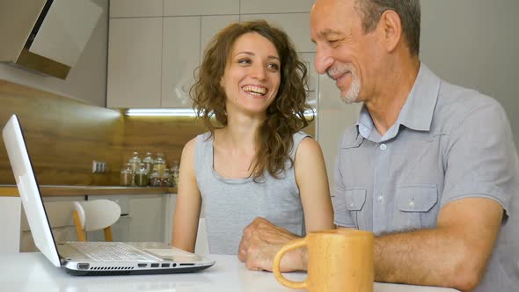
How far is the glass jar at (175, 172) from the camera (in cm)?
406.2
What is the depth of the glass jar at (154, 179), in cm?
402.0
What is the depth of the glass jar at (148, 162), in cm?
411.3
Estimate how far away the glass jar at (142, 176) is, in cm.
401.6
